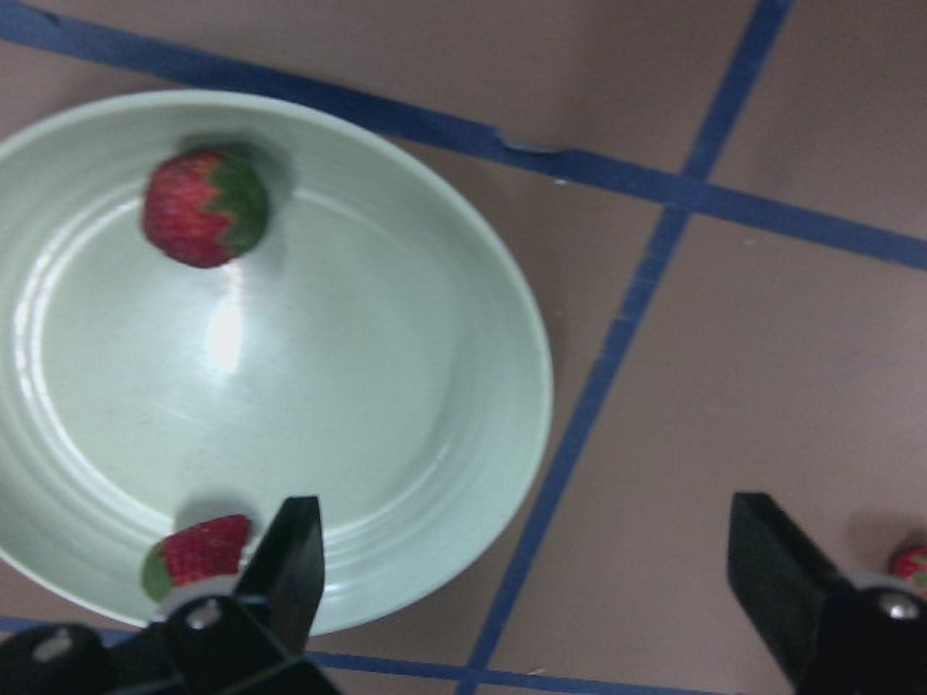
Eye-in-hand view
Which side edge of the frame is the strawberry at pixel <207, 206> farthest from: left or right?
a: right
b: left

a

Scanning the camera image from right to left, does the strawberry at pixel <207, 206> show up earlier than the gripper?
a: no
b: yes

a

